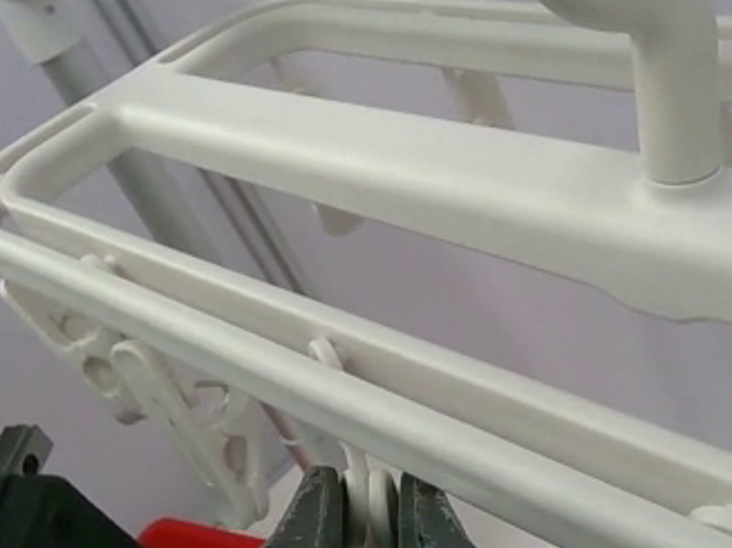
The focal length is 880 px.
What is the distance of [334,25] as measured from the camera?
0.835 ft

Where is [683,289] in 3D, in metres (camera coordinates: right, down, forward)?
(0.051, 0.003, 0.138)

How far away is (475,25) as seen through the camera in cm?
22.4

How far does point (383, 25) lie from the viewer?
0.795 feet

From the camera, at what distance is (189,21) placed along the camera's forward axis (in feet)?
2.516

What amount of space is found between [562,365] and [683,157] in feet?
1.783

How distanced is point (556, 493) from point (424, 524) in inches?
0.68

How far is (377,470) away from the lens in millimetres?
132

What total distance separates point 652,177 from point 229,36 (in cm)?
15.9

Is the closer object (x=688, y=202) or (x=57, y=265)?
(x=688, y=202)

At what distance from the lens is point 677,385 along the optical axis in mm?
580

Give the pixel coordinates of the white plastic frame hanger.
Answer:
(580, 193)

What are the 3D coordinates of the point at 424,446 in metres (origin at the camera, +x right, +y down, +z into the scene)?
(0.008, 0.024, 0.121)

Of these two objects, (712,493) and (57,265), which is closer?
(712,493)

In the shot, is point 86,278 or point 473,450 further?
point 86,278

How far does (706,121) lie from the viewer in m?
0.136

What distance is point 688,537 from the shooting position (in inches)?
3.84

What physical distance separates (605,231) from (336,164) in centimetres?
6.2
